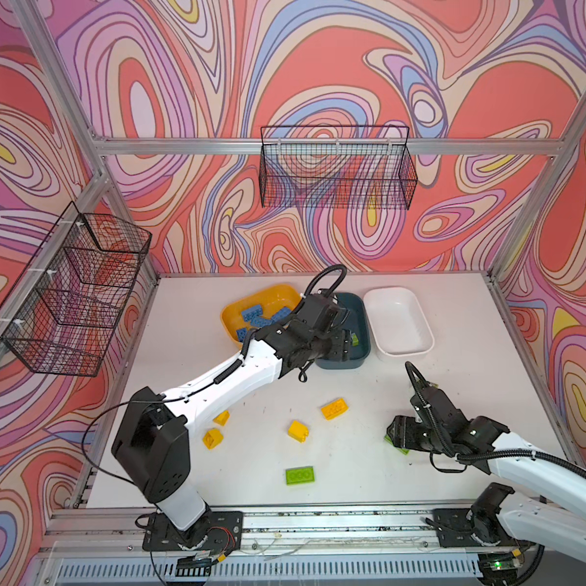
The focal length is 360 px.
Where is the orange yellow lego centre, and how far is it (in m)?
(330, 410), 0.916 m
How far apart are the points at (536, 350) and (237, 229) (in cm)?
99.9
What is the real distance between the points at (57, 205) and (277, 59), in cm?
59.1
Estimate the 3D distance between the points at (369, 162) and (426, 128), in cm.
16.6
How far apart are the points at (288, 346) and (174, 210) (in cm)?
73.8
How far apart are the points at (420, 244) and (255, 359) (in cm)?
86.2
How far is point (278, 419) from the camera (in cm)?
89.7
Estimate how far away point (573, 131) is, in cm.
89.6
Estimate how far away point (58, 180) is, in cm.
81.8
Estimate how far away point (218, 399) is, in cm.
49.0
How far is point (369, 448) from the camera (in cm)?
86.4
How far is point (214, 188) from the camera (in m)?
1.05
